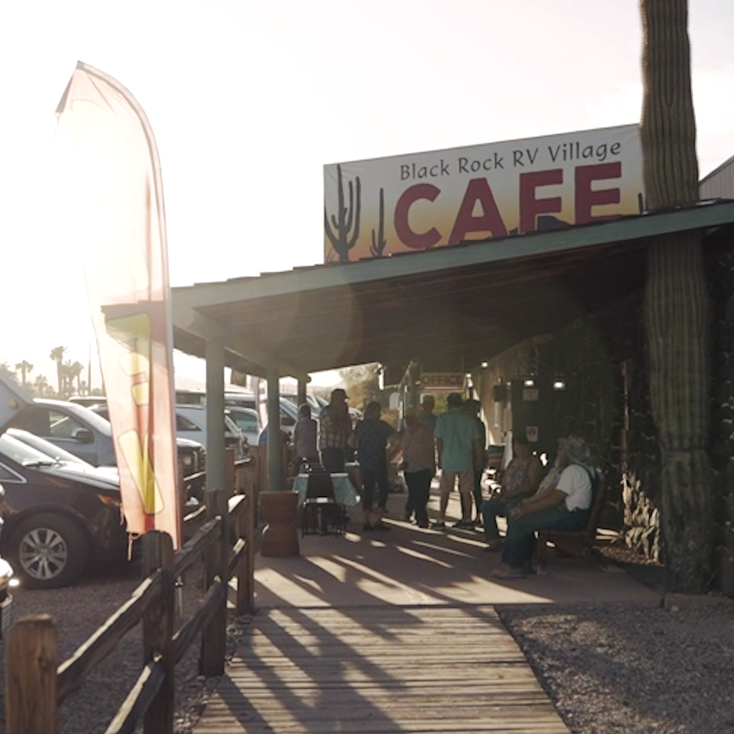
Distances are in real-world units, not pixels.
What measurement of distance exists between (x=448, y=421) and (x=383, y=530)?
1830mm

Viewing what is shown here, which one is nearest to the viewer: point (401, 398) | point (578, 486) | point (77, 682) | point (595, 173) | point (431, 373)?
point (77, 682)

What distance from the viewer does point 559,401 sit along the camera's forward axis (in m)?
16.2

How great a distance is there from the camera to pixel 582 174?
22.4 m

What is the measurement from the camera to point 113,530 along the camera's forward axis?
11.0m

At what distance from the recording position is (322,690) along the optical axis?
6.52 metres

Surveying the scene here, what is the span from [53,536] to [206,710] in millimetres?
5231

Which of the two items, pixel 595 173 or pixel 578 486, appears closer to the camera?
pixel 578 486

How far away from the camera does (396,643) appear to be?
25.4 feet

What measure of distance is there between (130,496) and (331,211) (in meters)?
16.8

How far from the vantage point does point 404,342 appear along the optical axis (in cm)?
1808

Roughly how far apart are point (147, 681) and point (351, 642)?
3158mm

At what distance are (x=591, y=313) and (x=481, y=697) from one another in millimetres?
8651

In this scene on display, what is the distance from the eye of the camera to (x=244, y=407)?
88.1ft

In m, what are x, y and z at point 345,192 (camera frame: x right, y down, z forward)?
(-0.43, -3.50, 23.31)

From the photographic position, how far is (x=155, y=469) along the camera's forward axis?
7162 millimetres

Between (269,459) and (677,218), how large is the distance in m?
8.13

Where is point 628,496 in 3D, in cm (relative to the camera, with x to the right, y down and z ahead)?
(293, 145, 1307)

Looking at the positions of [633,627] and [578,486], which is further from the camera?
[578,486]

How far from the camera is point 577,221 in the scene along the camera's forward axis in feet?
74.0

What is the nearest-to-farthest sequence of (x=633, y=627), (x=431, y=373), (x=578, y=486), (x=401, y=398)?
(x=633, y=627) → (x=578, y=486) → (x=431, y=373) → (x=401, y=398)

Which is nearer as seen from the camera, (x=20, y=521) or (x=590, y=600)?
(x=590, y=600)

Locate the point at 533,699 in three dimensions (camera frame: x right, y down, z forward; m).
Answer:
(0.89, 1.77, 6.23)
